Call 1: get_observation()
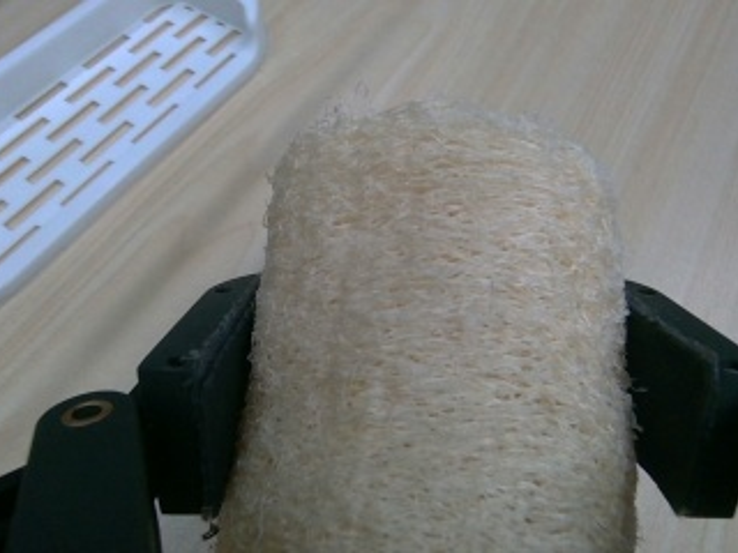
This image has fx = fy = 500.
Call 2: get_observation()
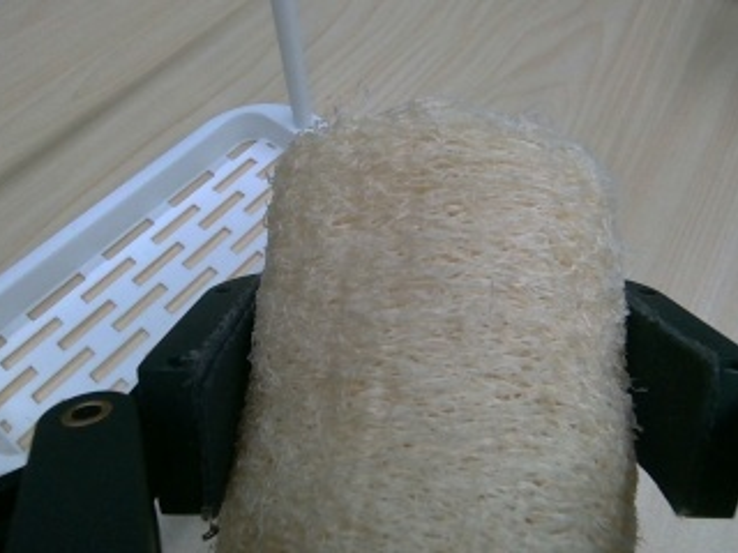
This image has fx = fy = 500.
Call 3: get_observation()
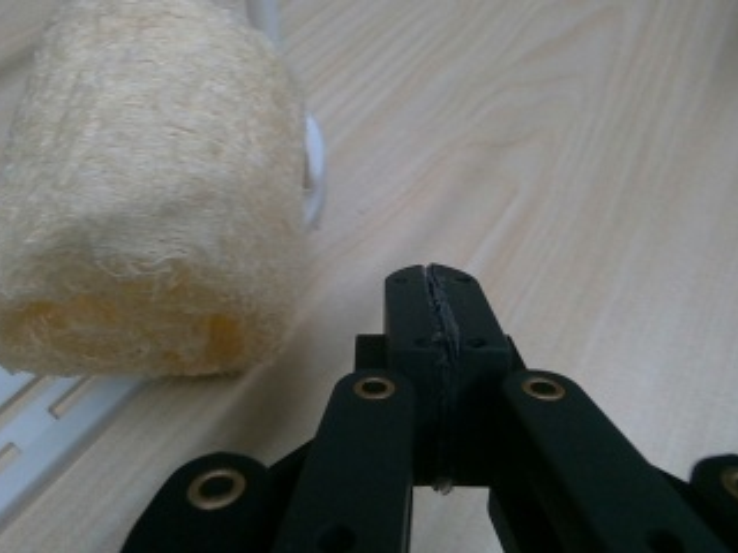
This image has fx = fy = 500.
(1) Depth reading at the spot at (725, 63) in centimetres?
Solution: 21.7 cm
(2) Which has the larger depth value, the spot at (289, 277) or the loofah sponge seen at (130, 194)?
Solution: The spot at (289, 277)
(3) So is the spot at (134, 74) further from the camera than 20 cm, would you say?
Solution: Nope
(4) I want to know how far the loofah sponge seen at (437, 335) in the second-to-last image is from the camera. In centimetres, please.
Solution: 5.4 cm
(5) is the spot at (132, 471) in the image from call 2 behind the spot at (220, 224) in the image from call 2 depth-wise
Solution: Nope
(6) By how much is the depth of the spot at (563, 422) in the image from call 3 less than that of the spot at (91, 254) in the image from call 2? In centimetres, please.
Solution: 12.5 cm
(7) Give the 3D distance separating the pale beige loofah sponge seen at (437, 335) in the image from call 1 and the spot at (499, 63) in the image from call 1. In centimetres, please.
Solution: 17.3 cm
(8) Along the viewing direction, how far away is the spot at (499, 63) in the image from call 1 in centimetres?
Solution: 19.4 cm
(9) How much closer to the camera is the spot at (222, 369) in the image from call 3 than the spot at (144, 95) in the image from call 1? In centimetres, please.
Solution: 6.7 cm
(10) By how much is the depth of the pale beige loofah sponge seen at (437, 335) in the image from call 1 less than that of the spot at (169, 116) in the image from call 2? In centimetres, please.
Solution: 17.6 cm
